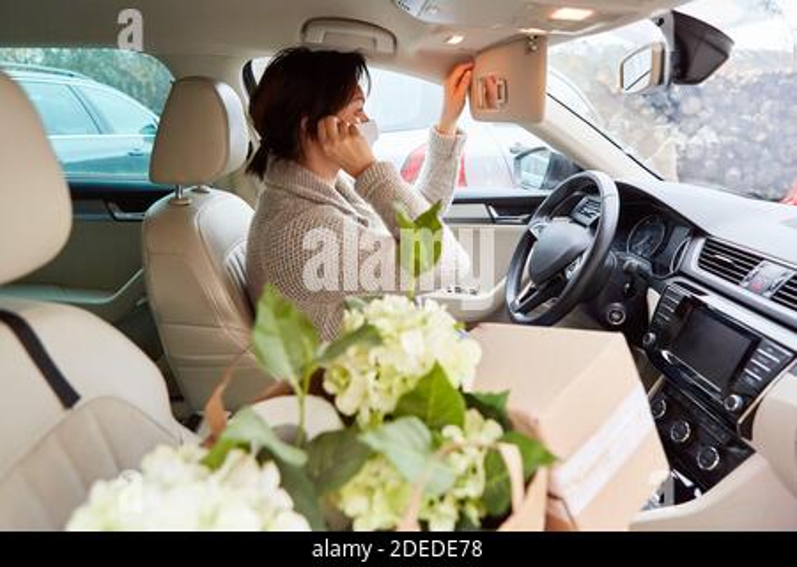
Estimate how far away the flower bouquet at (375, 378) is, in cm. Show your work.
Endpoints: (68, 520), (545, 520)
Actual size ≈ 34.9 cm
Apparent size = 545 - 68 = 477 px
Focal length ≈ 790 px
Depth = focal length · actual size / apparent size = 790 · 34.9 / 477 = 57.8 cm
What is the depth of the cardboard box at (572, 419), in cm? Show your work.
Endpoints: (537, 326), (613, 531)
Actual size ≈ 19.4 cm
Apparent size = √((613 - 537)² + (531 - 326)²) = 219 px
Depth = focal length · actual size / apparent size = 790 · 19.4 / 219 = 70.0 cm
